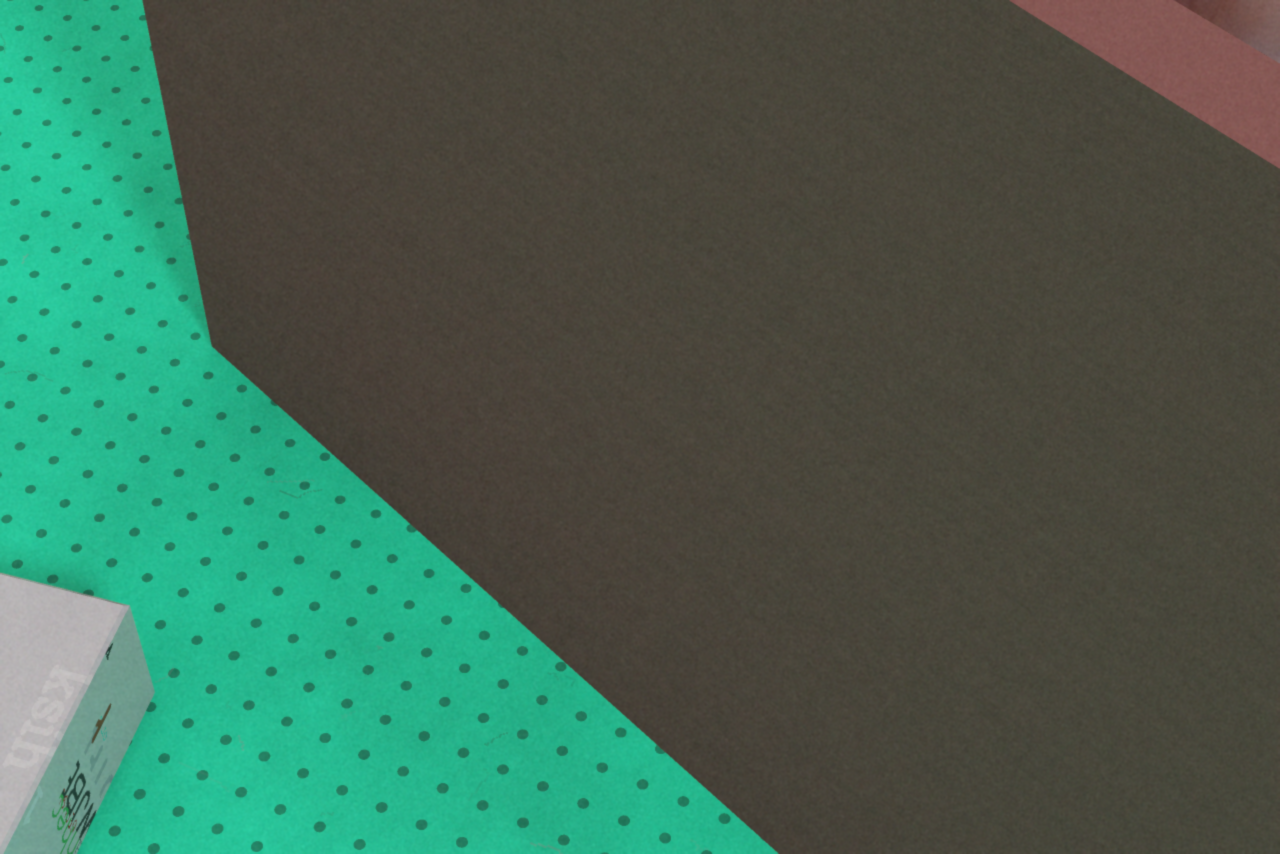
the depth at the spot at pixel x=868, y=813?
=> 0.374 metres
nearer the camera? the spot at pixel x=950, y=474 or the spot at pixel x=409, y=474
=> The spot at pixel x=950, y=474
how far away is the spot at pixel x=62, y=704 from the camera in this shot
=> 0.390 metres
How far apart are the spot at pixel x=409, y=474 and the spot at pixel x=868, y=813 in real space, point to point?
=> 0.126 metres
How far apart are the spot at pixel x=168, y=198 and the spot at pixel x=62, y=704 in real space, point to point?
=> 0.166 metres
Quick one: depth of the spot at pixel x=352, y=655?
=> 0.437 metres
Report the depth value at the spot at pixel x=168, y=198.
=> 0.517 metres
